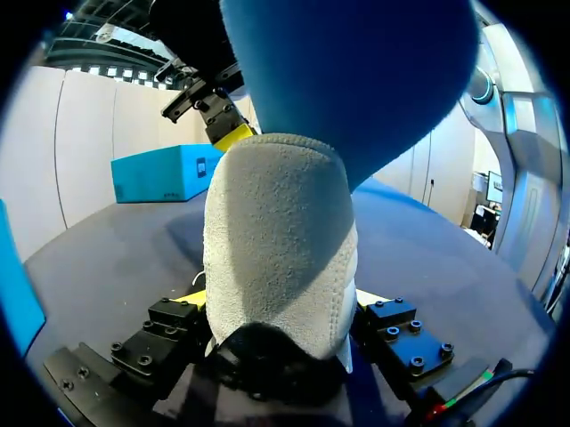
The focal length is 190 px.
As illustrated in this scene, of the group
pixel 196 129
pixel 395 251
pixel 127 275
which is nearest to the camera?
pixel 127 275

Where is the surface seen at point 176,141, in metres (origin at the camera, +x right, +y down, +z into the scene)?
(-1.494, -1.066, 2.185)

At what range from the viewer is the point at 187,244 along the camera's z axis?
0.23 meters

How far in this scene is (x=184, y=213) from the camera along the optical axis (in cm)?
35.0

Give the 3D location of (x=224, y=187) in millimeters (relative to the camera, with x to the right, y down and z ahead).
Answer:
(-24, -12, 73)

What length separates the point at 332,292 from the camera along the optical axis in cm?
6.8

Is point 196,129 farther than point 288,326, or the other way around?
point 196,129

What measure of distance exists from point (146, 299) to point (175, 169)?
1.133ft

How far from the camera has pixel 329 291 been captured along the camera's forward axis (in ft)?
0.22

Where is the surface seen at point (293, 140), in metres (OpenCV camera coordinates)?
(0.004, -0.028, 0.065)

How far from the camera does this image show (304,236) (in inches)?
2.63

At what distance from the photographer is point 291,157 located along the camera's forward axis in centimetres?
6.5

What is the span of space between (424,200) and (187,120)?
3469mm

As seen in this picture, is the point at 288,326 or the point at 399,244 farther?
the point at 399,244

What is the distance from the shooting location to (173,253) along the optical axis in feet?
0.70

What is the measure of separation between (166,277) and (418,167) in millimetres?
2561

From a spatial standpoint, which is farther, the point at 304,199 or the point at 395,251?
the point at 395,251

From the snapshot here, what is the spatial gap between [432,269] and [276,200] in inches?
8.88

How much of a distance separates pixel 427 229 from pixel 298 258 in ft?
1.11

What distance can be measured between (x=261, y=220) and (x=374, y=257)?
191 mm

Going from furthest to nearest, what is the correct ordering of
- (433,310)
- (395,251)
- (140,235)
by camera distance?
1. (140,235)
2. (395,251)
3. (433,310)

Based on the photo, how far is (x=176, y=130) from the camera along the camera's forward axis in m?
2.13

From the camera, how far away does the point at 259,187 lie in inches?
2.72
